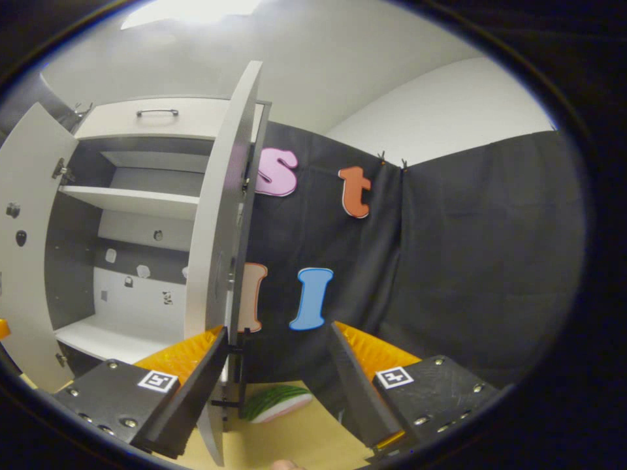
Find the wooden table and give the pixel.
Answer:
(306,437)

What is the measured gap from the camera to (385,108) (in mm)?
1412

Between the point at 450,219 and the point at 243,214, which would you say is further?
the point at 450,219

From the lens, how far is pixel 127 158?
410 mm

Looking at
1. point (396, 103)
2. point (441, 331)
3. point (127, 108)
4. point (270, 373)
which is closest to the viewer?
point (127, 108)

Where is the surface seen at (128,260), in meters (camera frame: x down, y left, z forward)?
(0.092, 0.588, 0.480)

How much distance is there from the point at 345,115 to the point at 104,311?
2.505 metres

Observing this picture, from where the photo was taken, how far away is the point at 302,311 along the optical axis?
0.821m

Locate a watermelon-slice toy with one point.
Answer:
(273, 403)

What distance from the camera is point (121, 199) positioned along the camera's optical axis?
326mm

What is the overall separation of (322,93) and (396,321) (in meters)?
2.066

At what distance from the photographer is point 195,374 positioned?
0.068m

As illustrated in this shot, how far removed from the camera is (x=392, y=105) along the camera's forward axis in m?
1.342

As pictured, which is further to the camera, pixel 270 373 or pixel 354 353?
pixel 270 373

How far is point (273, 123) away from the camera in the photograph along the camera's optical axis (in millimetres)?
832

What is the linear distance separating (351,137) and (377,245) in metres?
1.333

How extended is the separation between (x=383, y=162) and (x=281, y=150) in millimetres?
562

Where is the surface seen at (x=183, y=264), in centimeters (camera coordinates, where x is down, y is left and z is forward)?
(10.6, 41.1, 57.3)

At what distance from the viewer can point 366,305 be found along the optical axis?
2.900 feet
